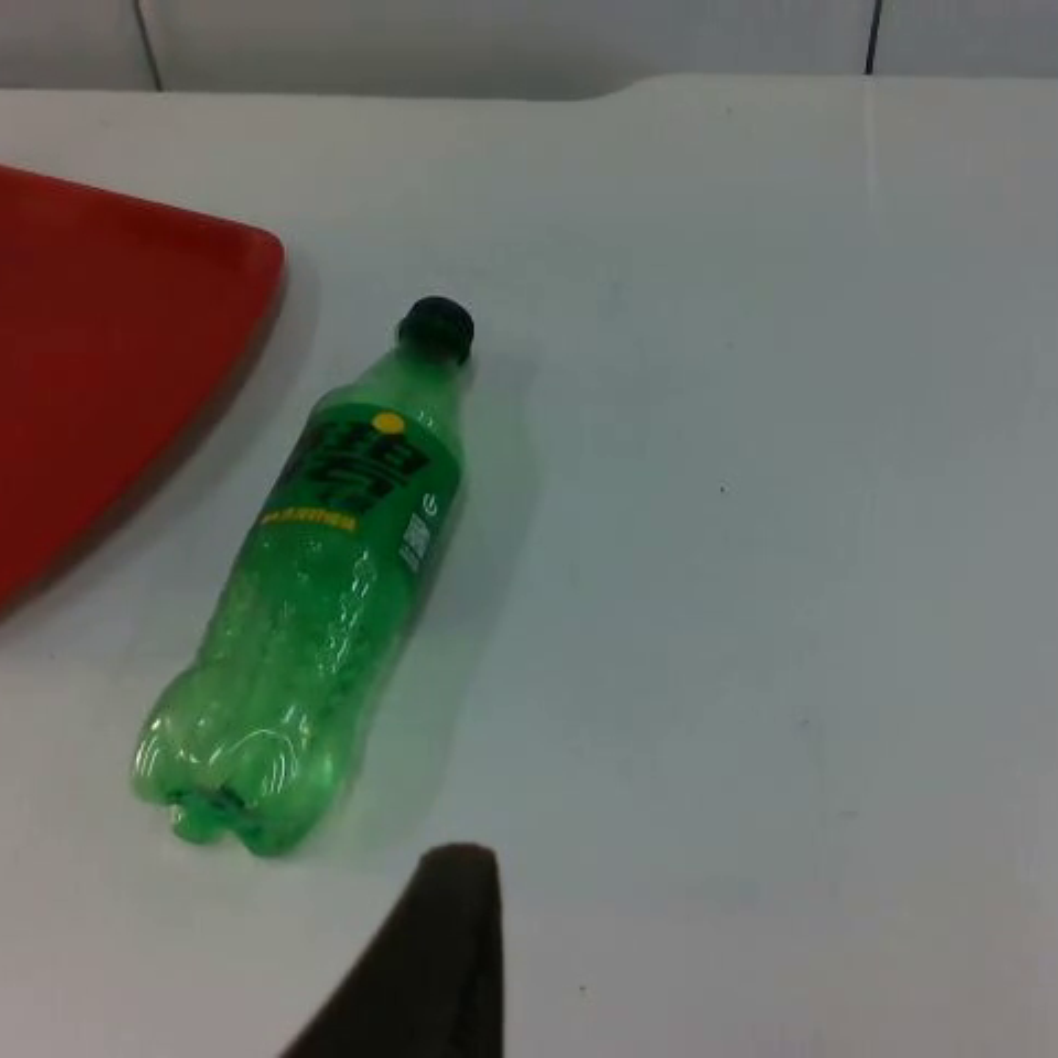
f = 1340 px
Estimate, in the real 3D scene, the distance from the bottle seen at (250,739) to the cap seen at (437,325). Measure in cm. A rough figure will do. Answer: approx. 21 cm
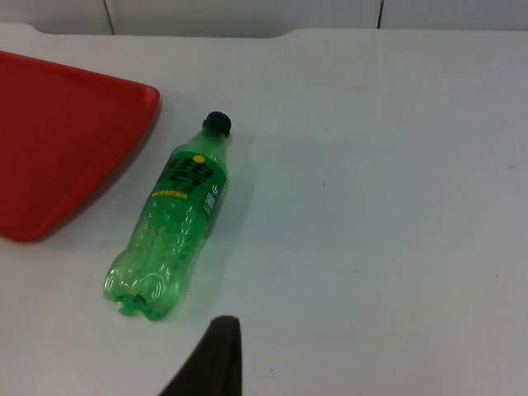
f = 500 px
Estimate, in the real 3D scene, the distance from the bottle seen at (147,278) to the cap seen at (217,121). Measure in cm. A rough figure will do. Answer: approx. 21 cm
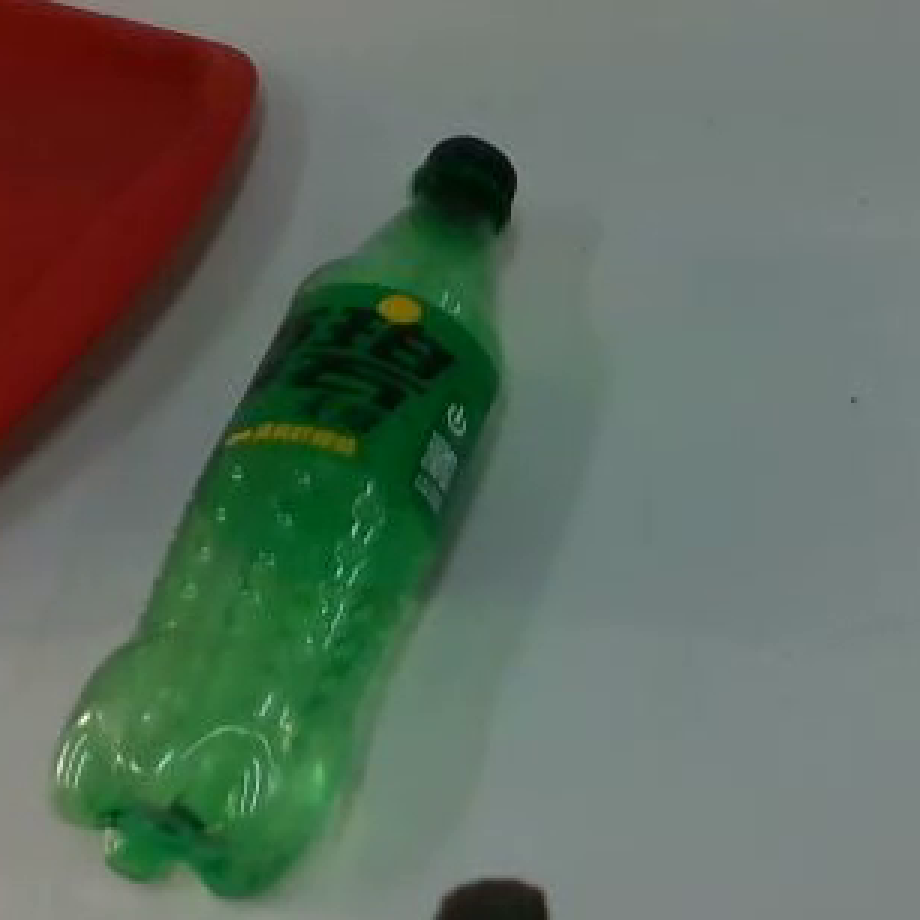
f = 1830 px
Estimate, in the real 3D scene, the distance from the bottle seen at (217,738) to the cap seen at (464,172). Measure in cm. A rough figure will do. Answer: approx. 21 cm
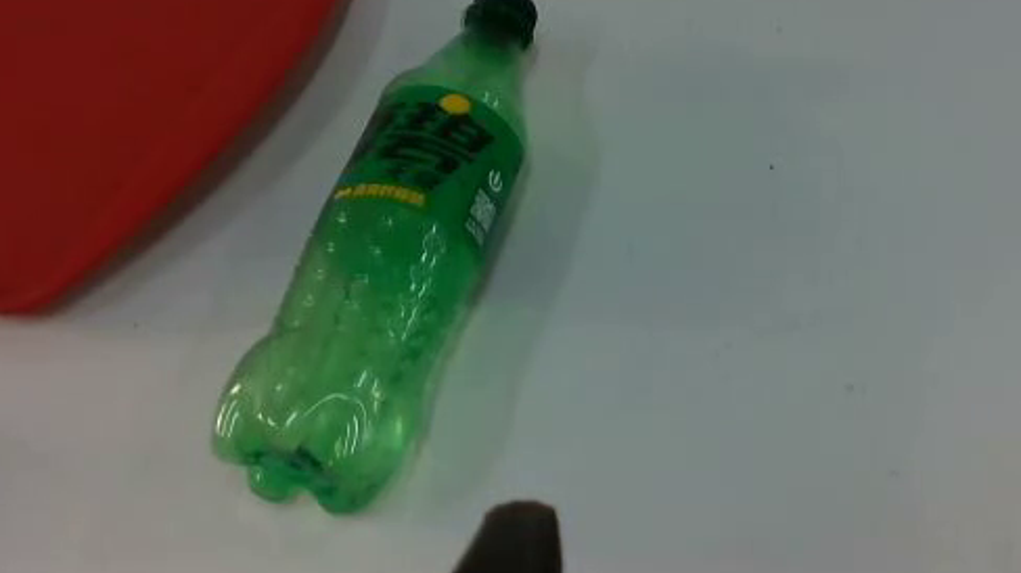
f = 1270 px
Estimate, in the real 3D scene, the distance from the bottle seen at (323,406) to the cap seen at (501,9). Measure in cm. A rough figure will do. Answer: approx. 21 cm
